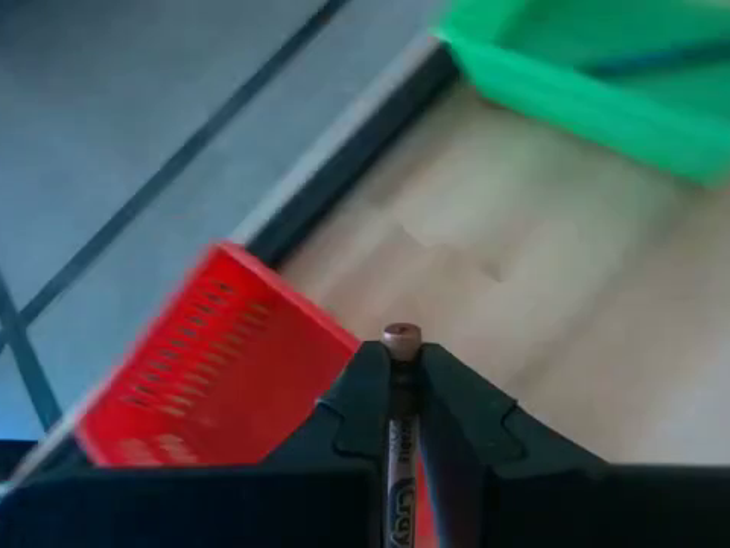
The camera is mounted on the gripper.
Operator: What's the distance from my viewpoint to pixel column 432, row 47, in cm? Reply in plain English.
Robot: In camera coordinates, pixel column 432, row 47 has a depth of 27.7 centimetres.
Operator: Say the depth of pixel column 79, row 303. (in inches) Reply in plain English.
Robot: The z-distance from the camera to pixel column 79, row 303 is 57.5 inches.
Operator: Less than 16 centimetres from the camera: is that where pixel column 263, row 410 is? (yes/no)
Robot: No
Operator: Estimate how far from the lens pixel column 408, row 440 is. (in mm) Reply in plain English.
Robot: From the viewpoint of this photo, pixel column 408, row 440 is 95 millimetres away.
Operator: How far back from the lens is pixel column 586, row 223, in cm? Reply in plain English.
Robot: Along the camera's viewing axis, pixel column 586, row 223 is 23.6 centimetres out.
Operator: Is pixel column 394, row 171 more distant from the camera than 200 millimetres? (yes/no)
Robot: Yes
